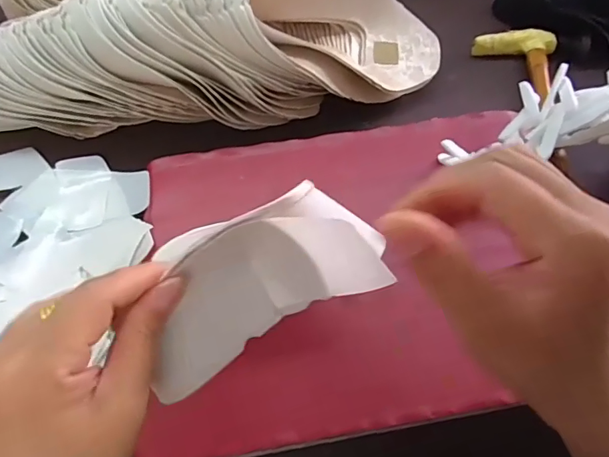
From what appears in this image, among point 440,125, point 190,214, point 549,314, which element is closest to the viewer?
point 549,314

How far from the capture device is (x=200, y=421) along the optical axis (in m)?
0.35

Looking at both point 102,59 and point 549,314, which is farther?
point 102,59

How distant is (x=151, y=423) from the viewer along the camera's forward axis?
343 millimetres

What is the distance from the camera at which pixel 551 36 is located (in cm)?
58.4

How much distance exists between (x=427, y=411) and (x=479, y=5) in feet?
2.23

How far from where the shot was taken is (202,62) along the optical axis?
1.512 ft

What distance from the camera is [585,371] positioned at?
175mm

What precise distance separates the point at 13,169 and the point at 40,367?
1.373 feet

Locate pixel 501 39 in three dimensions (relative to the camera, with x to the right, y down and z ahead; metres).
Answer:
(0.252, -0.242, 0.591)

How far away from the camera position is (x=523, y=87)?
19.54 inches

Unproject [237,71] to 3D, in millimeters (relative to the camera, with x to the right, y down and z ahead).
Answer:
(-68, -160, 470)

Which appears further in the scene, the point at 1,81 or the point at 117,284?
the point at 1,81

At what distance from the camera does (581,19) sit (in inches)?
22.57

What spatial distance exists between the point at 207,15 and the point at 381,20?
0.711 ft

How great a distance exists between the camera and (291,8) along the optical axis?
536 millimetres

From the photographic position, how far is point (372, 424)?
0.34 metres

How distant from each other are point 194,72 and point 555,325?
1.334 ft

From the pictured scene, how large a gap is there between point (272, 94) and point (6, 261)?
1.027ft

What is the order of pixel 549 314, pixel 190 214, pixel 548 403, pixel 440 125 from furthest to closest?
pixel 440 125 > pixel 190 214 > pixel 548 403 > pixel 549 314

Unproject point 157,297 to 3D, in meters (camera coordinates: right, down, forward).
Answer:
(-0.066, 0.031, 0.207)

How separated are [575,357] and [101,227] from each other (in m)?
0.43

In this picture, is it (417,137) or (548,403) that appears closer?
(548,403)
